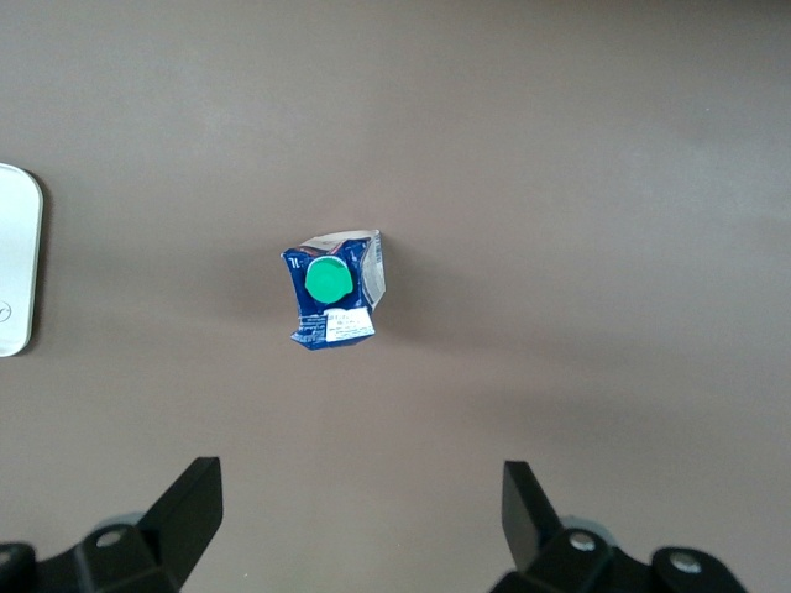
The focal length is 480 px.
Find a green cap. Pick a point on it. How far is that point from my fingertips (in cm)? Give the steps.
Where the fingertips would meet: pixel (367, 472), depth ≈ 16.4 cm
Green cap: pixel (328, 283), depth ≈ 34.6 cm
Forward = object depth − fingertip depth = 34.6 − 16.4 = 18.2 cm
Right of the fingertips ≈ -4.0 cm
Down from the fingertips ≈ -7.0 cm
Distance = √(forward² + right² + down²) = √(18.2² + (-4.0)² + (-7.0)²) = 19.9 cm
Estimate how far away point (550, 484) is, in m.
0.589
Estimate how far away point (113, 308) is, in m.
0.554
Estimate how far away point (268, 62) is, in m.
0.500
